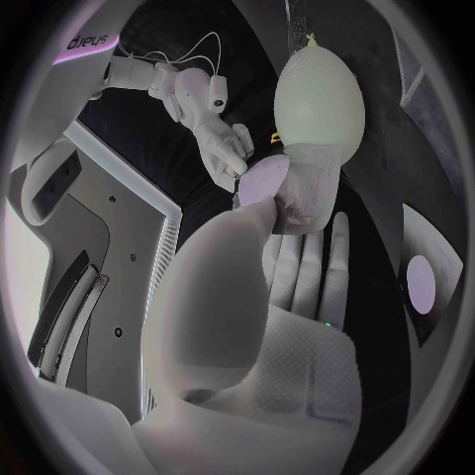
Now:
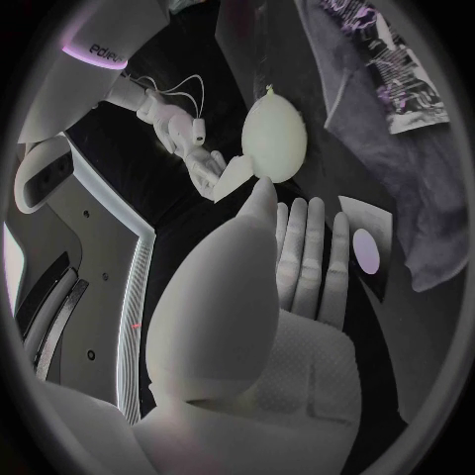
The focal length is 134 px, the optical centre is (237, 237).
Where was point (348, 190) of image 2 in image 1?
[416, 200]
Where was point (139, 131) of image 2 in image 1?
[158, 108]
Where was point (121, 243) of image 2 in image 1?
[148, 224]
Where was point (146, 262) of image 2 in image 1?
[173, 242]
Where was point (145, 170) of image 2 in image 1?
[168, 150]
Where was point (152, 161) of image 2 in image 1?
[175, 140]
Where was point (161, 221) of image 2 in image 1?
[187, 199]
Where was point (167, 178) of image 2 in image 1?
[192, 156]
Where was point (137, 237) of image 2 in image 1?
[163, 216]
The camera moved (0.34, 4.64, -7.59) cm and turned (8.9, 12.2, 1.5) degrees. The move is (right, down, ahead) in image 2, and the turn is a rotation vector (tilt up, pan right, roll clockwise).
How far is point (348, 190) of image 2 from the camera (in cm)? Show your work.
In image 1: (416, 200)
Lens distortion: too large to triangulate
Depth by eye ≈ 21.2 cm
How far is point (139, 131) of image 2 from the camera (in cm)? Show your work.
In image 1: (158, 108)
Lens distortion: too large to triangulate
Depth by eye ≈ 92.4 cm
